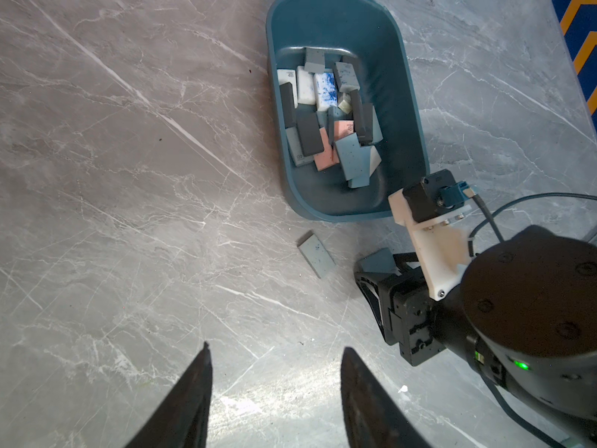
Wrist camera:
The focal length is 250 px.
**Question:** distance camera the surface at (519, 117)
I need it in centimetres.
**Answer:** roughly 43.8 cm

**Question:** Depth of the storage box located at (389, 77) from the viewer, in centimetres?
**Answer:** roughly 32.2 cm

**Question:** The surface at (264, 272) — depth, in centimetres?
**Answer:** roughly 28.7 cm

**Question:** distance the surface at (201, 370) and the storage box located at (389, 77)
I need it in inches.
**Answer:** roughly 14.0 in

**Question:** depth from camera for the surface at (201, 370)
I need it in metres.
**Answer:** roughly 0.080 m

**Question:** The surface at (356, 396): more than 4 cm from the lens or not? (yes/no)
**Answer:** yes

